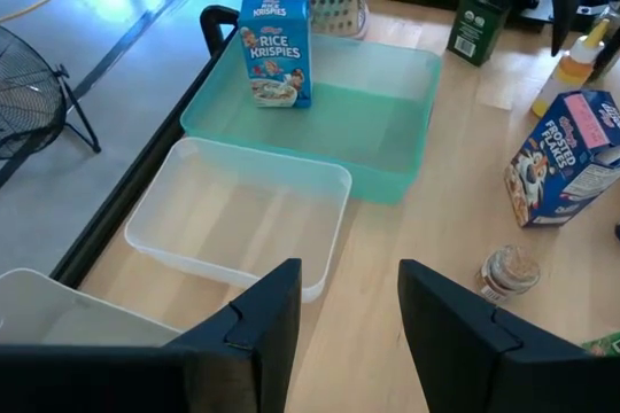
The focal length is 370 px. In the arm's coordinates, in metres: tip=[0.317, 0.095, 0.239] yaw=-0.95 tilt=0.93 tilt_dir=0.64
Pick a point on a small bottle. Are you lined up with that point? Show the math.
Small bottle: pixel (575, 67)
Spot straight below the gripper: (334, 390)
Gap right in the picture ~ 0.265 m
Gap up in the picture ~ 0.301 m
Picture right, in the arm's axes = (cos(yaw), sin(yaw)) = (cos(-0.95), sin(-0.95)) = (0.582, -0.813)
Picture up, in the arm's axes = (-sin(yaw), cos(yaw)) = (0.813, 0.582)
Move = gap right * picture right + gap up * picture up = 0.265 * (0.582, -0.813) + 0.301 * (0.813, 0.582) = (0.399, -0.040) m
New position = tip + move = (0.317, 0.095) + (0.399, -0.040) = (0.716, 0.055) m
Length of the move = sqrt(0.399**2 + (-0.040)**2) = 0.401 m
Lined up (within 0.02 m)? 0.401 >= 0.02, so no
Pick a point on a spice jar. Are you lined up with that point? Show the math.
Spice jar: pixel (509, 274)
Spot straight below the gripper: (334, 390)
Gap right in the picture ~ 0.147 m
Gap up in the picture ~ 0.080 m
Picture right, in the arm's axes = (cos(yaw), sin(yaw)) = (cos(-0.95), sin(-0.95)) = (0.582, -0.813)
Picture up, in the arm's axes = (-sin(yaw), cos(yaw)) = (0.813, 0.582)
Move = gap right * picture right + gap up * picture up = 0.147 * (0.582, -0.813) + 0.080 * (0.813, 0.582) = (0.151, -0.073) m
New position = tip + move = (0.317, 0.095) + (0.151, -0.073) = (0.468, 0.022) m
Length of the move = sqrt(0.151**2 + (-0.073)**2) = 0.168 m
Lined up (within 0.02 m)? 0.168 >= 0.02, so no
